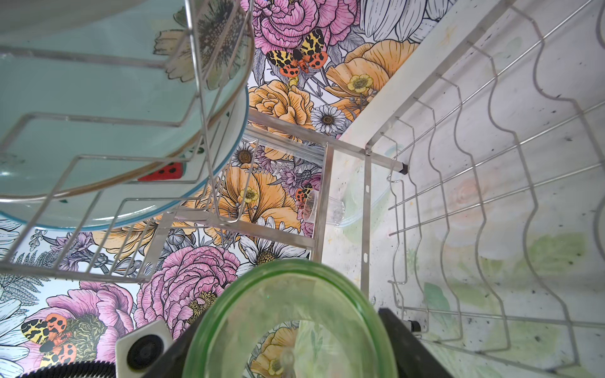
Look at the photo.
How far ahead of the fingertips is the white plate seen at (61, 217), measured along the gripper's pointing direction?
[A] 5.6 centimeters
[B] 3.5 centimeters
Answer:
A
how much sideways and how much vertical for the gripper to target the white plate seen at (61, 217)
[A] right by 14.7 centimeters, up by 1.8 centimeters
[B] left by 14.7 centimeters, up by 1.8 centimeters
Answer:
B
